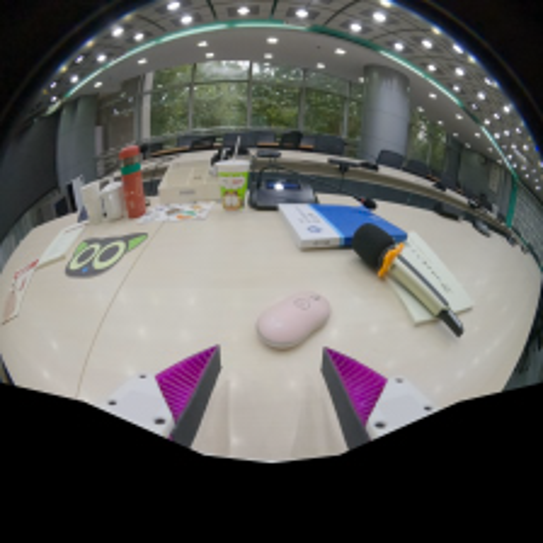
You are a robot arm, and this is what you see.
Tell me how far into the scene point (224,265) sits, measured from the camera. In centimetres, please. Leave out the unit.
36.1
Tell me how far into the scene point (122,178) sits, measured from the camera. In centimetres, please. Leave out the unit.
44.6
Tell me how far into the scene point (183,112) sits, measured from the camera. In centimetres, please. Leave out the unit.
354.7
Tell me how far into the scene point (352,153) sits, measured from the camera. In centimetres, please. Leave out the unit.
483.8
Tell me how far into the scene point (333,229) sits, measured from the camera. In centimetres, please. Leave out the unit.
43.9
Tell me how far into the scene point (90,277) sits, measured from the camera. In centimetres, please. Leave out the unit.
30.4
